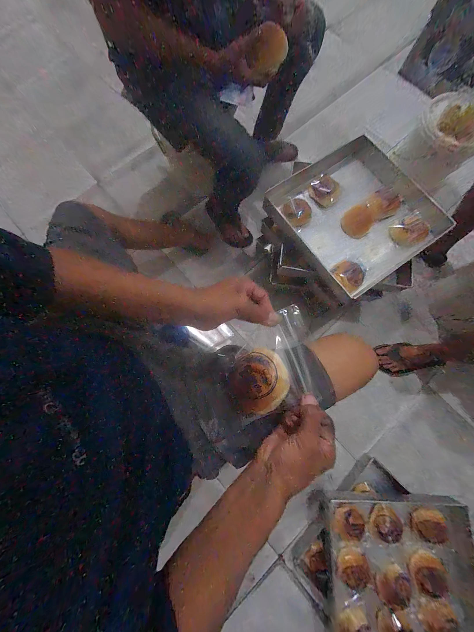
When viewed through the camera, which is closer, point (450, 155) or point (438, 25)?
point (450, 155)

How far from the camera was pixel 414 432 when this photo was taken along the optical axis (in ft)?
2.66

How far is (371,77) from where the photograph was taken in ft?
3.84

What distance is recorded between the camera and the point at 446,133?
83.8 centimetres

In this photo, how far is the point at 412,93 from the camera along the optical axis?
1.21 m

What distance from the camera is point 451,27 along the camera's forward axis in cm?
101.9

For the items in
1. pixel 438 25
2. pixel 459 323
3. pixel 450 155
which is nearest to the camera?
pixel 459 323

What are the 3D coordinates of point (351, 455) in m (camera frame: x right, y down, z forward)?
(0.385, 0.471, 0.770)

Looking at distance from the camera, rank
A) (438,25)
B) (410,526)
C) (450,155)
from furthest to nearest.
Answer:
(438,25)
(450,155)
(410,526)

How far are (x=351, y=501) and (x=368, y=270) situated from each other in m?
0.71

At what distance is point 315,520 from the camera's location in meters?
0.71

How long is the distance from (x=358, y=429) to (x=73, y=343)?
90.1 centimetres

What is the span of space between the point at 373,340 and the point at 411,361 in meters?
0.14

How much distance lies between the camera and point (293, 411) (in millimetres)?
321

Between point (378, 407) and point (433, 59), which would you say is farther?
point (433, 59)

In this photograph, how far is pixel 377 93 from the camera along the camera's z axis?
3.964 ft

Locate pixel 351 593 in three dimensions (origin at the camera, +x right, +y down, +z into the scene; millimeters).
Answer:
(305, 741, 608)

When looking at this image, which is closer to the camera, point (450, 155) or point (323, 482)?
point (323, 482)

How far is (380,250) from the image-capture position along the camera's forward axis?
699 millimetres

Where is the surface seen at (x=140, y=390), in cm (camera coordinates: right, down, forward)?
(-13.8, 10.6, 32.4)

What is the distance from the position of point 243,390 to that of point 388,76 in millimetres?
1759

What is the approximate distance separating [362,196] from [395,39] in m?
1.07

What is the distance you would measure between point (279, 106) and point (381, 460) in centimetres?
118.9
